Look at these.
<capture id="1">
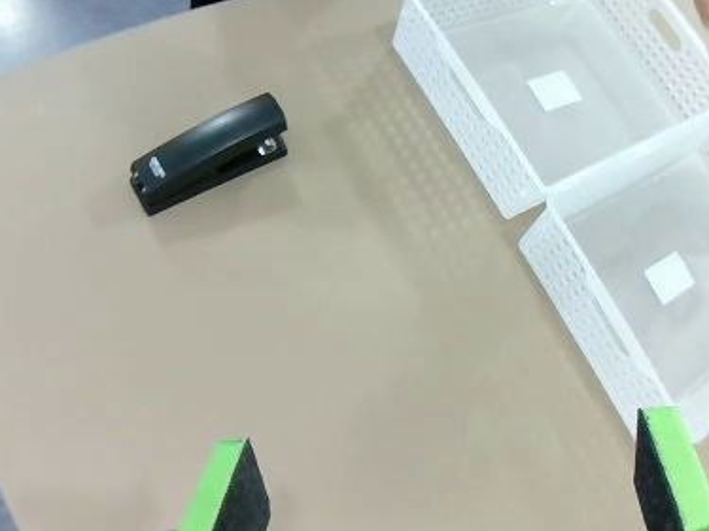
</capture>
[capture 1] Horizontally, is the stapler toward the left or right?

left

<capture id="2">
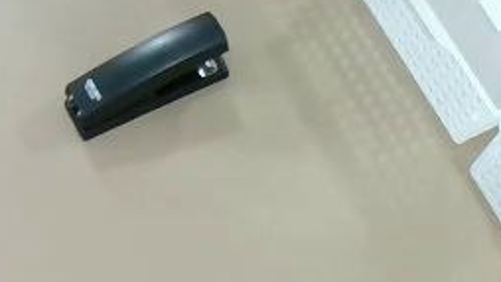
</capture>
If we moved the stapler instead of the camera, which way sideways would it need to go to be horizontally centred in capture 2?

right

